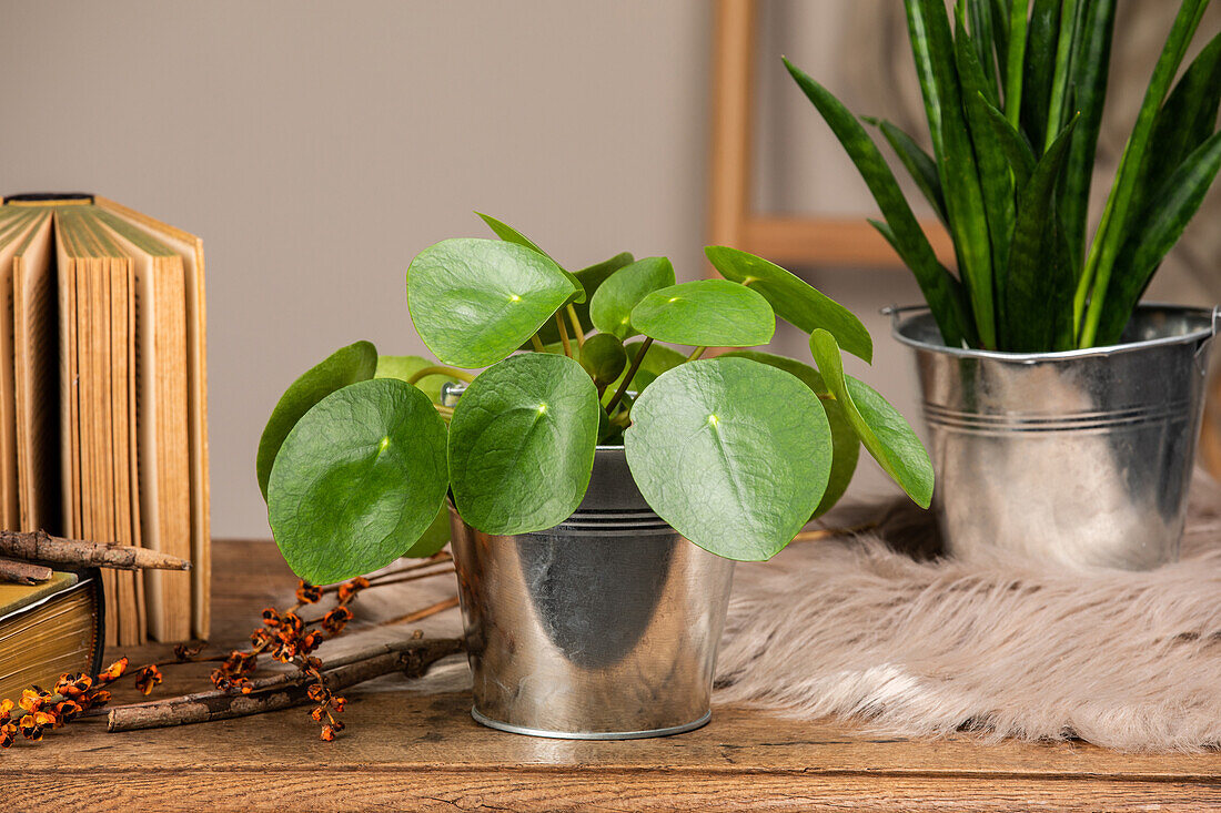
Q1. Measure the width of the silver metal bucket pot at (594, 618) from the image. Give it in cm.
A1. Approx. 11.5 centimetres

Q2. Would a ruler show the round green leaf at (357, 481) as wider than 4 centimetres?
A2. Yes

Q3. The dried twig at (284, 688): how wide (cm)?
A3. Approx. 1.3 centimetres

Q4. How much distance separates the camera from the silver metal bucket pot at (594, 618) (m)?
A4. Approx. 0.639 metres

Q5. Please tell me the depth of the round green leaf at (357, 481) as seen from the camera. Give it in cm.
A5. Approx. 61.4 centimetres

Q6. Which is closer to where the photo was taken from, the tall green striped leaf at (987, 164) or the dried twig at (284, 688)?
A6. The dried twig

